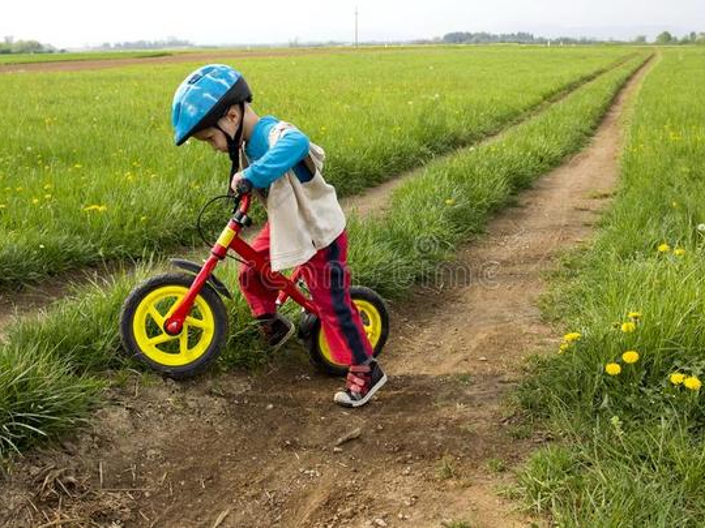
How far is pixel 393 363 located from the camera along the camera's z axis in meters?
3.75

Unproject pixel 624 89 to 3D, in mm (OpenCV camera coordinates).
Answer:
(9211, -5919, 22687)

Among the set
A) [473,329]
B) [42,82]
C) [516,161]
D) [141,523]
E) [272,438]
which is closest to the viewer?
[141,523]

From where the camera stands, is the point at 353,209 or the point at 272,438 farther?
the point at 353,209

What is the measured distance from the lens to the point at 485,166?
763 cm

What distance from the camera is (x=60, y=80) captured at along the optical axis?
887 inches

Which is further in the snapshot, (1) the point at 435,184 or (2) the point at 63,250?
(1) the point at 435,184

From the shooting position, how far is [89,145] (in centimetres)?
823

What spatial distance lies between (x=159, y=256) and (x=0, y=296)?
1.21 meters

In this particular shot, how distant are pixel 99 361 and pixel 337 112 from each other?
30.7 feet

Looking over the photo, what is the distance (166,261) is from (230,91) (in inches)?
102

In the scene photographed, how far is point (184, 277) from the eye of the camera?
310cm

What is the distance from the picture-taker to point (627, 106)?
16906 mm

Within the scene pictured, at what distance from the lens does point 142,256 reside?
4875mm

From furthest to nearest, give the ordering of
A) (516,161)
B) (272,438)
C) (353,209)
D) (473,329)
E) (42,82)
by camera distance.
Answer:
(42,82) > (516,161) > (353,209) > (473,329) > (272,438)

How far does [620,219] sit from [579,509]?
3.92 meters

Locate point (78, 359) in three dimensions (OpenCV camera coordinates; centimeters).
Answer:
(-130, 45, 319)

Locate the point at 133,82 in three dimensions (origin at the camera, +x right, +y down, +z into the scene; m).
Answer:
(-6.86, -5.69, 21.03)

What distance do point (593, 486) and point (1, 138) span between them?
842 centimetres

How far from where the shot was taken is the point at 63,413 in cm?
270

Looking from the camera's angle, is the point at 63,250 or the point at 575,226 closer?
the point at 63,250

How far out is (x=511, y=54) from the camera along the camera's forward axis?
53.7 meters

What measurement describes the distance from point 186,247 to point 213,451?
2.88 m
